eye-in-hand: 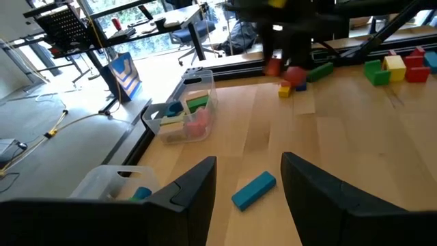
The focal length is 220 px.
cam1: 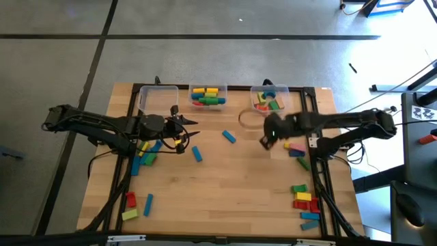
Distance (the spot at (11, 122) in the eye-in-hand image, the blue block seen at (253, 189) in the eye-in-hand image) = 4.30 m
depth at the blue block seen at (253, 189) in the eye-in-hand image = 0.35 m
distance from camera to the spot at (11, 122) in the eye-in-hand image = 3.26 m
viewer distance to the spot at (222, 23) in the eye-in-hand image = 3.12 m
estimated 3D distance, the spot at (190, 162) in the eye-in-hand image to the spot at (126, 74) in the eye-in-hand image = 2.75 m
